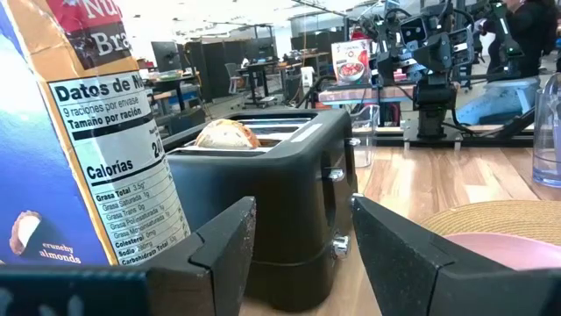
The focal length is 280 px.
the spot at [405, 273] z distance from camera	7 cm
camera depth of the spot at [439, 103]	65 cm
additional distance the spot at [222, 32] beyond the spot at [531, 236]	449 cm
distance from camera to the spot at [338, 194]	34 cm
